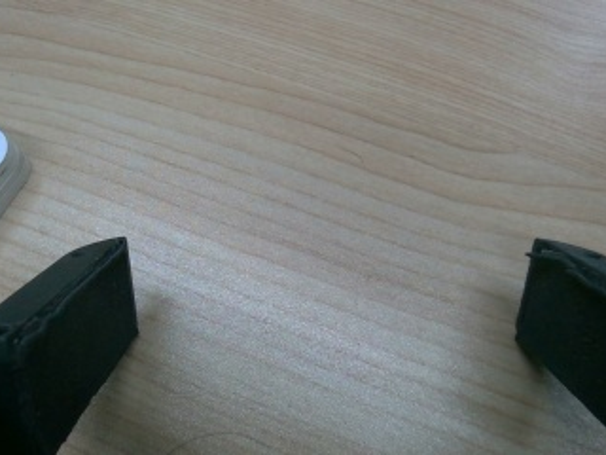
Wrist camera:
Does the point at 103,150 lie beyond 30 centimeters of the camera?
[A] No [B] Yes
A
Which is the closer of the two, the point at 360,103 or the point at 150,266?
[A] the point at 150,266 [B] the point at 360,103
A
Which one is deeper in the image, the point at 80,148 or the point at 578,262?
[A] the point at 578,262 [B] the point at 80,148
B
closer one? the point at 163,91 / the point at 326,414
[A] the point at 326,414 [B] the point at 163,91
A
